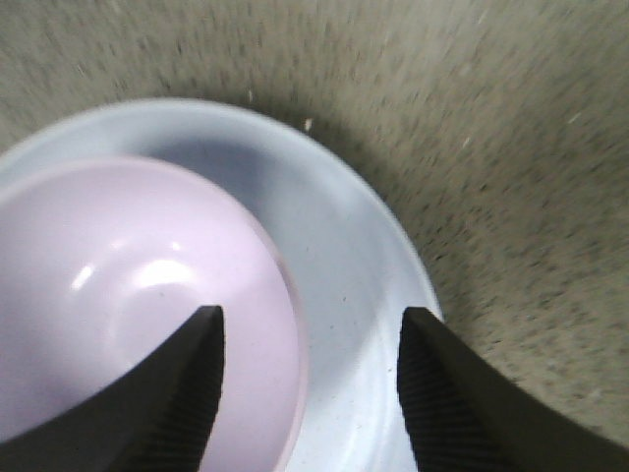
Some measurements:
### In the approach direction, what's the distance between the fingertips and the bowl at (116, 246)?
0.087 meters.

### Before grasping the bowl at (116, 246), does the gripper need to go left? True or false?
True.

